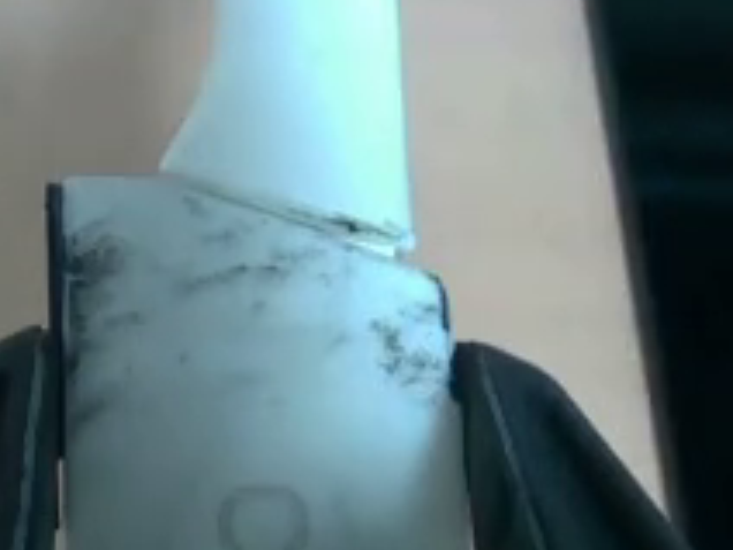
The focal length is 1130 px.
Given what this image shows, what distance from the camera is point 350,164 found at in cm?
14.9

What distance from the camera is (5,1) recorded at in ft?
1.044

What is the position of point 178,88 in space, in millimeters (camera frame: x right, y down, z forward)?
(-52, -51, 310)

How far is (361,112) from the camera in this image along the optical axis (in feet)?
0.504

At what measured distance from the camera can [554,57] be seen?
33.5 centimetres

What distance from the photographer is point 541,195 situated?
310mm

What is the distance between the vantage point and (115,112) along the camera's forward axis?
304 mm

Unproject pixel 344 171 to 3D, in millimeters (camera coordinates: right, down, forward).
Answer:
(-3, -13, 148)

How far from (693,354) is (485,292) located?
0.169 feet

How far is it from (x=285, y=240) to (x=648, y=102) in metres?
0.213

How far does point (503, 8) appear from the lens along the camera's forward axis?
1.121 feet

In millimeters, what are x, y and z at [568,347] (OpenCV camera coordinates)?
(48, 18, 286)

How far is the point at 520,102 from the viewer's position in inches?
12.80

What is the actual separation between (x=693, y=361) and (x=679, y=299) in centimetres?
1.7

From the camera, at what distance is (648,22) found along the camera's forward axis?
342mm
